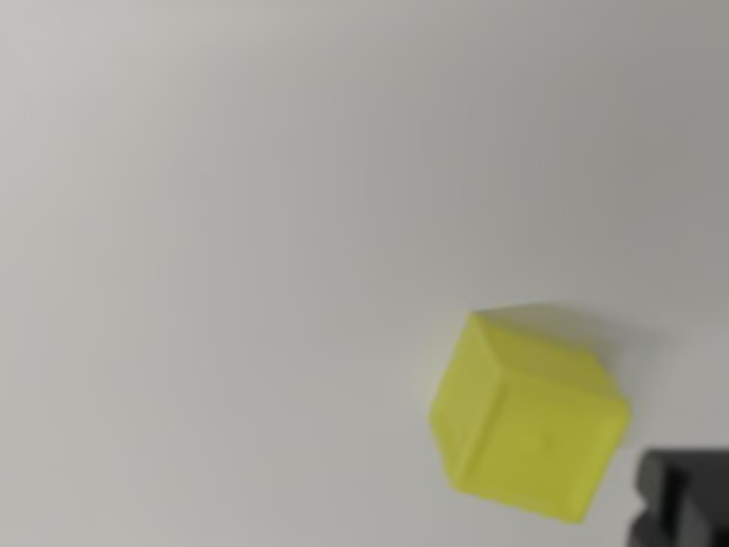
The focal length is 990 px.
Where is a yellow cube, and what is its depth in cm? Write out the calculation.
Location: (532, 418)
Edge pixels: (439, 391), (612, 450)
Span in the image = √((612 - 439)² + (450 - 391)²) = 183 px
Physical span ≈ 7.2 cm
Depth = focal length × physical span / span in the image = 990 × 7.2 / 183 = 39.0 cm
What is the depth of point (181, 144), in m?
0.403
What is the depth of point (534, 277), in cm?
41.6
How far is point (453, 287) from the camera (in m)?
0.418
